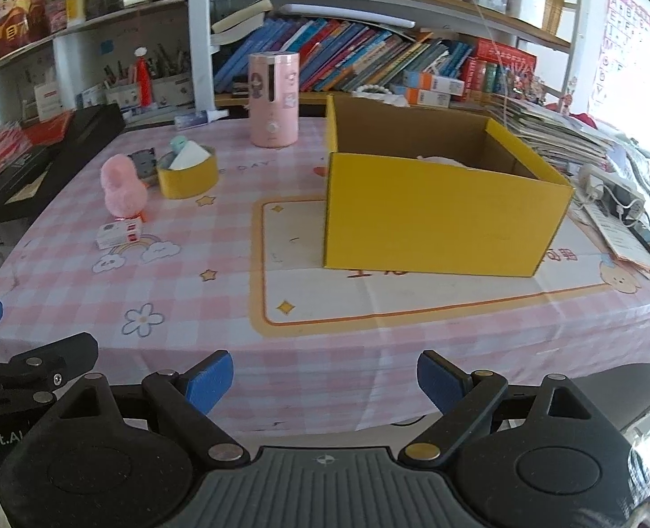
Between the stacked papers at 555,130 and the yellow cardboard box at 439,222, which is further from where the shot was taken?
stacked papers

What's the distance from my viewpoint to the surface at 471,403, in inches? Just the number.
2.8

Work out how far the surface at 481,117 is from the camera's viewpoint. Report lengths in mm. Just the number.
408

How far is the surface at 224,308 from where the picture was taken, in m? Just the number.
0.274

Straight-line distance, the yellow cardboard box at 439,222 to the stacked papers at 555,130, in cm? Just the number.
52.8

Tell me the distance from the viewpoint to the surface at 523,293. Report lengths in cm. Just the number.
30.7

